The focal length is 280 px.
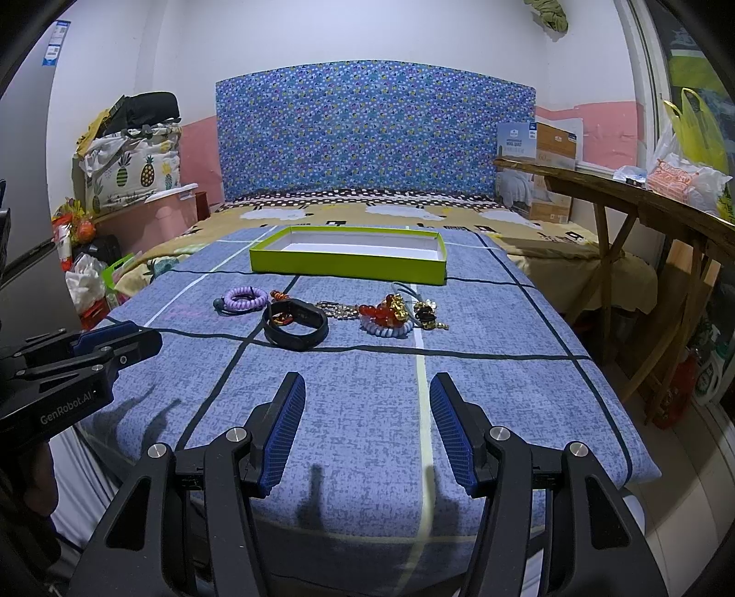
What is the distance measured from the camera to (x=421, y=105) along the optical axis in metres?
1.28

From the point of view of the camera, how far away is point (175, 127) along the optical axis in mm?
892

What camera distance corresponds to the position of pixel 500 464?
0.06 meters

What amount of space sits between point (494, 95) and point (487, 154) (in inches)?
16.09

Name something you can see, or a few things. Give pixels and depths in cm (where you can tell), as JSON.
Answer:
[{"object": "wooden table", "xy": [642, 203]}, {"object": "black wristband", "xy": [296, 323], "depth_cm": 28.1}, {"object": "purple coiled bracelet", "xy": [242, 296]}, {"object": "gold chain", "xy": [338, 312]}, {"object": "lime-green shallow box", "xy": [349, 254]}]

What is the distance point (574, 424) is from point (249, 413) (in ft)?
0.78

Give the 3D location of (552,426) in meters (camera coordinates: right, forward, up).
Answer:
(0.135, 0.158, -0.085)

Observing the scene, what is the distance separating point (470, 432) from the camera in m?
0.08

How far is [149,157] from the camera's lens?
0.80 meters

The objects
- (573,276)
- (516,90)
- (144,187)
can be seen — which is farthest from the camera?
(516,90)

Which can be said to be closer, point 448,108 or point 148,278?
point 148,278

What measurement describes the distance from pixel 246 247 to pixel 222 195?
52.27 inches

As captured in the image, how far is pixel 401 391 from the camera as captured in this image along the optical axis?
0.20 metres

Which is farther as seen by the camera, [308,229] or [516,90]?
[516,90]

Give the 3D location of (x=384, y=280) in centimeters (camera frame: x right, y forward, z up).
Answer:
(2.5, 36.8, 3.6)

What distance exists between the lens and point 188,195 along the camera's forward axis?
1097mm

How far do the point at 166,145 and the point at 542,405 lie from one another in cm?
147.8

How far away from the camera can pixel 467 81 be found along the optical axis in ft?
3.88
